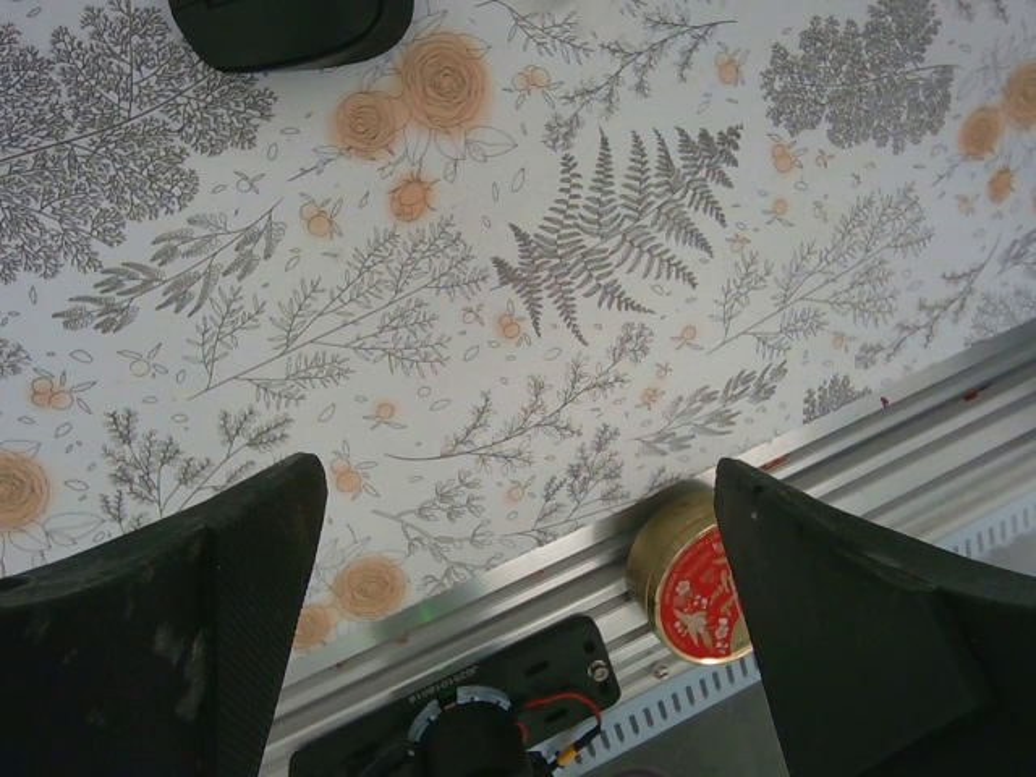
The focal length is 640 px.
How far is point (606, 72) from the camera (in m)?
0.319
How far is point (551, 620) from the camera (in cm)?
39.4
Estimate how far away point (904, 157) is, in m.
0.377
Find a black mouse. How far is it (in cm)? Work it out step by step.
Location: (238, 36)
Edge pixels: (185, 35), (402, 35)
Size in pixels = 402 - 185 = 217 px
Actual size ≈ 8.9 cm
Depth = focal length · actual size / size in pixels = 640 · 8.9 / 217 = 26.2 cm
